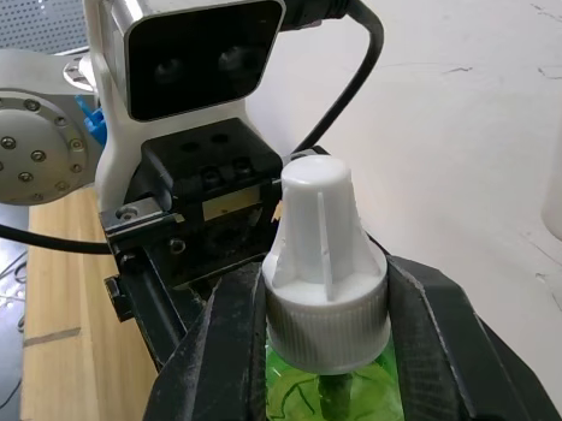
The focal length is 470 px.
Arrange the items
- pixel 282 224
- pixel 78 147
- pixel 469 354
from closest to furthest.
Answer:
pixel 469 354 → pixel 282 224 → pixel 78 147

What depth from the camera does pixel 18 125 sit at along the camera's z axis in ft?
0.616

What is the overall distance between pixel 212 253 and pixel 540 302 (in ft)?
0.650

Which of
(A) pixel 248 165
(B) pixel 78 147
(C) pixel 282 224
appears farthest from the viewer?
(B) pixel 78 147

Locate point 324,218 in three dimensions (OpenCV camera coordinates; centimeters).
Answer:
(0.8, 0.2, 8.5)

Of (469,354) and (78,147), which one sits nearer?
(469,354)

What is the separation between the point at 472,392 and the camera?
6.0cm

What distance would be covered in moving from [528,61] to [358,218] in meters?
0.184

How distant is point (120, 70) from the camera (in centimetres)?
11.8

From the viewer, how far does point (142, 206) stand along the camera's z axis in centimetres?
14.8

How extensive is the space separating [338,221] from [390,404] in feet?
0.146

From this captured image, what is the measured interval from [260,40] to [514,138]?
17.4cm

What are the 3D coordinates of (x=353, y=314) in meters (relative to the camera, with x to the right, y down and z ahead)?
(0.013, 0.020, 0.087)

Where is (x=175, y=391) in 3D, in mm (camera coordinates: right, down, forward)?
(-15, 25, 64)

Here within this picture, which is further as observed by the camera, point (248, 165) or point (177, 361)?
point (248, 165)

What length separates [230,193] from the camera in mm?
146

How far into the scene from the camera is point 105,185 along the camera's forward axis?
15.7cm

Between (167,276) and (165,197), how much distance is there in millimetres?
26

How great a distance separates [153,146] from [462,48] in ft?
0.633

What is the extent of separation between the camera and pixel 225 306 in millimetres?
79

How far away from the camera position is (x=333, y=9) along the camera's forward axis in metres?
0.148

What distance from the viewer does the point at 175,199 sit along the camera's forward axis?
0.454 ft

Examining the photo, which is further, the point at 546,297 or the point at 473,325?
the point at 546,297
